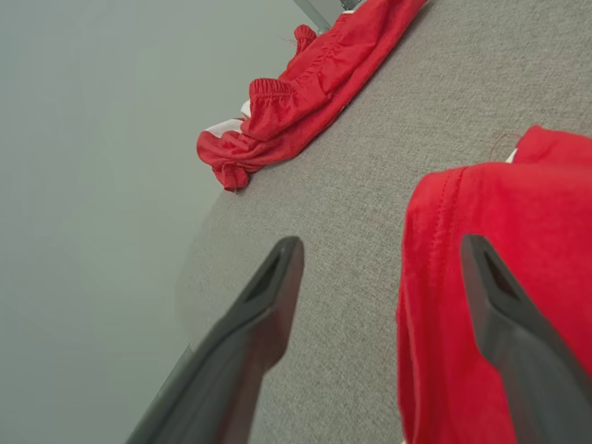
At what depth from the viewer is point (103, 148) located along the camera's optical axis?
0.661 meters

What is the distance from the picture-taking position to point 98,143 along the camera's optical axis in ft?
2.158

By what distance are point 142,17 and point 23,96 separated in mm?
203

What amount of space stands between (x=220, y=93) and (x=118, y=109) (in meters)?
0.156

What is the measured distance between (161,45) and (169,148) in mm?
162

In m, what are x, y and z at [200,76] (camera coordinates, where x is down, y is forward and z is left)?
(-0.239, 0.685, 0.154)

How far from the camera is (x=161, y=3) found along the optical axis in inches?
25.52

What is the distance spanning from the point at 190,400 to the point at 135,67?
68.4 cm

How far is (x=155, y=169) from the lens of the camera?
0.690 meters

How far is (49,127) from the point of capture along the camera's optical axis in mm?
633

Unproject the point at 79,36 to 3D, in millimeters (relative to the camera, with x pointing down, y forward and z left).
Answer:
(-269, 624, 309)

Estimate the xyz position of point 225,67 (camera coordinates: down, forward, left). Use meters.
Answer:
(-0.261, 0.696, 0.116)

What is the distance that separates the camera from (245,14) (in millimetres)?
689

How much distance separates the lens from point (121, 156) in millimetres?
671

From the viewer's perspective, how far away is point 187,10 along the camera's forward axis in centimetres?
66.1

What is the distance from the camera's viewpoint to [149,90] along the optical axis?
2.185 feet

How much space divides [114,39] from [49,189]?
24.4 cm

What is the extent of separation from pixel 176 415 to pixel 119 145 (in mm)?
670
